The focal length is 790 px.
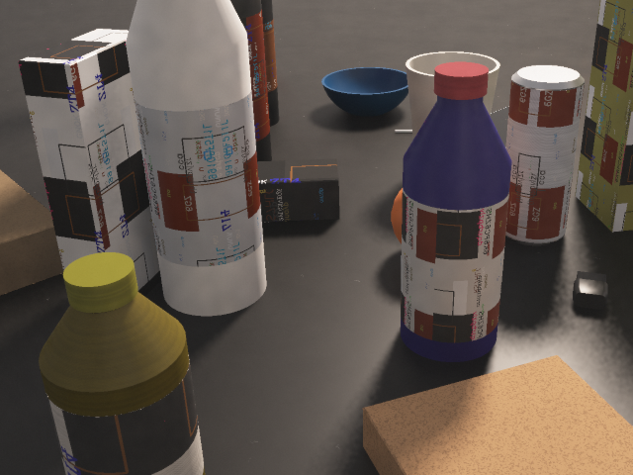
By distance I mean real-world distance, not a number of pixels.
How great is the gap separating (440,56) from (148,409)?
500 mm

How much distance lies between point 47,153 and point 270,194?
0.21 m

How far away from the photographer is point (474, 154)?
0.44m

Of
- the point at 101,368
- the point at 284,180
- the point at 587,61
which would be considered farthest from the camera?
the point at 587,61

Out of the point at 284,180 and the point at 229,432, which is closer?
the point at 229,432

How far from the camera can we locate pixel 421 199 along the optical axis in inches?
17.88

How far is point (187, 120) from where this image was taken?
487 millimetres

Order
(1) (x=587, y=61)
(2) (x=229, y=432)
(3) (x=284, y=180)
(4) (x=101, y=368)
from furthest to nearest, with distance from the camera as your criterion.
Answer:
(1) (x=587, y=61)
(3) (x=284, y=180)
(2) (x=229, y=432)
(4) (x=101, y=368)

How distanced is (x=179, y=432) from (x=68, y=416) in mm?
51

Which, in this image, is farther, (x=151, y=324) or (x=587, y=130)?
(x=587, y=130)

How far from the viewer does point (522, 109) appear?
579 mm

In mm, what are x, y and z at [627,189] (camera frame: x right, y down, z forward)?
(249, -38, 623)

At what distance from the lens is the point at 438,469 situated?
0.38 meters

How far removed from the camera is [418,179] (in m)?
0.45

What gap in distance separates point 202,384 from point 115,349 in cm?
15.4

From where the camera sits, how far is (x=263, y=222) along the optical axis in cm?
68.0

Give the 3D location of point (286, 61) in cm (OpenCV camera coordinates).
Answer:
(-4.3, -25.2, 112.9)

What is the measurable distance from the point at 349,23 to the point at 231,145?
0.89 m

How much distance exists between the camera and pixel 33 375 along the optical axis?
1.648 feet

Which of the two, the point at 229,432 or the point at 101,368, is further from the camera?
the point at 229,432

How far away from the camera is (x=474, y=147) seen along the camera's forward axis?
0.44 metres

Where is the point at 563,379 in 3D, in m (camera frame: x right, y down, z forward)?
(0.137, 0.079, 0.432)

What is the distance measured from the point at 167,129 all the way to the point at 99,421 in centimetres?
20.9
